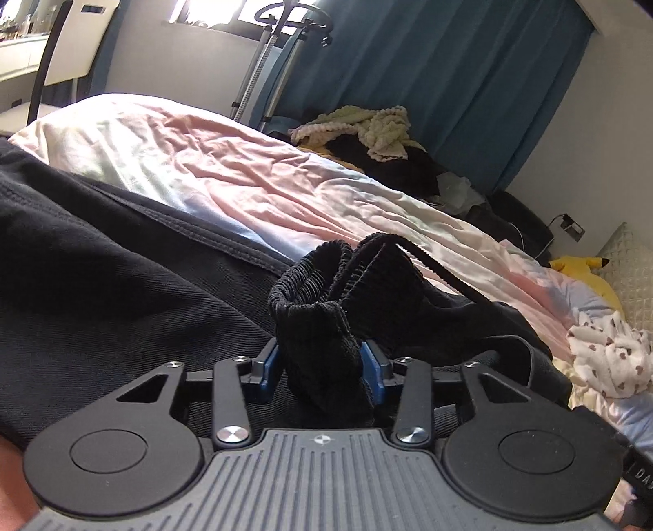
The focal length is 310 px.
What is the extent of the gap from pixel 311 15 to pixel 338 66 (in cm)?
39.2

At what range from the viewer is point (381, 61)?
50.74 inches

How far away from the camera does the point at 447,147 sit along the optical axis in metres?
1.63

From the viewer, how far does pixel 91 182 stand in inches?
8.84

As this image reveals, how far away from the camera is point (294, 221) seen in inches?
15.19

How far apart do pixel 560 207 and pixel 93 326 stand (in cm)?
210.5

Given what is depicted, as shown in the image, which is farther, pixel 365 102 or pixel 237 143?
pixel 365 102

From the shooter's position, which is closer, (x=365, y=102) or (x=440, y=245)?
(x=440, y=245)

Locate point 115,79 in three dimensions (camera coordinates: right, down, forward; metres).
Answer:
(-1.163, -1.090, 1.154)

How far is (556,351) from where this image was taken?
47.7 centimetres

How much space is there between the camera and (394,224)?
1.770ft

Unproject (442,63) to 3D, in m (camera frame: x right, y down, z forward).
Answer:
(0.658, -1.149, 1.291)

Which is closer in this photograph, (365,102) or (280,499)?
(280,499)

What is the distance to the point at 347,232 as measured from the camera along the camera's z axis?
0.42 metres

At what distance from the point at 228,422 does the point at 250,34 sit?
175.5cm

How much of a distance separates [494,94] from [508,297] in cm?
156.6

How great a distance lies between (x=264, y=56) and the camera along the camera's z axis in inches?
38.70
